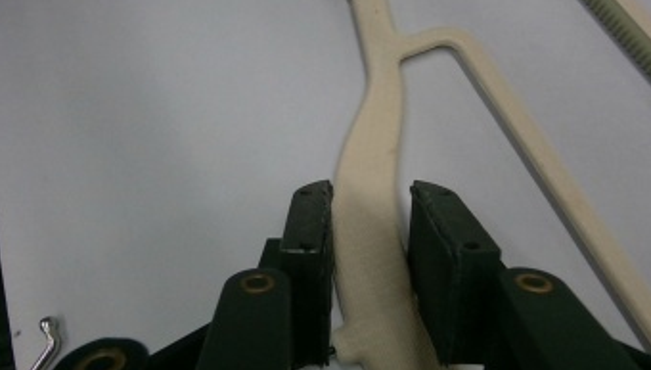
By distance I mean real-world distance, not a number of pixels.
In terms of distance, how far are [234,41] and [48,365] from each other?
0.346ft

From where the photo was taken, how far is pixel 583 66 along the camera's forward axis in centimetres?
12.9

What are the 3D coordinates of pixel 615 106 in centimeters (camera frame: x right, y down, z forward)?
(8.7, -2.4, 12.2)

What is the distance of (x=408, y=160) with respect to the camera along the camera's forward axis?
12.0cm

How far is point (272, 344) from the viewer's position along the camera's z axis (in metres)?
0.05

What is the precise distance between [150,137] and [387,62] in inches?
3.02

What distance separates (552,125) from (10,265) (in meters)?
0.16

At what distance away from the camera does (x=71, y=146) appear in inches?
5.03

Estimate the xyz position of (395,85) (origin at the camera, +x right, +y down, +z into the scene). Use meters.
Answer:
(0.021, -0.030, 0.127)

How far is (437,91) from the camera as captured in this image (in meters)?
0.13

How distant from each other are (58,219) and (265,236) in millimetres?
59

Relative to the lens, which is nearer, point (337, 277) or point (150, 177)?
point (337, 277)

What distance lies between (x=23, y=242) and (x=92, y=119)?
0.134 feet

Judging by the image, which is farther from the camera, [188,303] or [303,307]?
[188,303]

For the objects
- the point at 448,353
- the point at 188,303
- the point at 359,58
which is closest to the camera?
the point at 448,353

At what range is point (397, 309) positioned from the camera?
8.7 cm

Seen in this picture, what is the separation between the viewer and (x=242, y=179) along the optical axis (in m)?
0.12

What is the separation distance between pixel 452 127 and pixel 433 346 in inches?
2.68

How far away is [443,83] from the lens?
0.13 metres

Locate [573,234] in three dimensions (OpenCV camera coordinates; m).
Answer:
(0.066, 0.013, 0.108)

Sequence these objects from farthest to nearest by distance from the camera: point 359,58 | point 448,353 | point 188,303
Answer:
point 359,58 > point 188,303 > point 448,353

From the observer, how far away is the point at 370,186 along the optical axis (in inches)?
3.85
